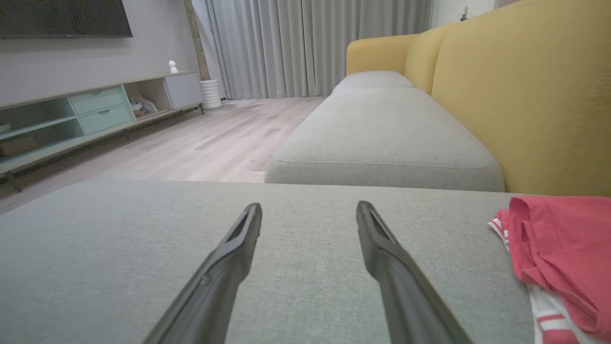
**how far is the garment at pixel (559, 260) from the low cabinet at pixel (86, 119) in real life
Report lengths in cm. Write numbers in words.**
two hundred thirty-eight centimetres

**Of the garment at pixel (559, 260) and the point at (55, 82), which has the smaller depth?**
the garment at pixel (559, 260)

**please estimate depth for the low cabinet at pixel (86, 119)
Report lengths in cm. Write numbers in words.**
one hundred sixty-four centimetres

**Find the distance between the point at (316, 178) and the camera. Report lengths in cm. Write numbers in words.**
fifty-five centimetres

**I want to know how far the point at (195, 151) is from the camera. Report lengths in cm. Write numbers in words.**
one hundred seventy-one centimetres

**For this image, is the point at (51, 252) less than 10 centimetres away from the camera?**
no

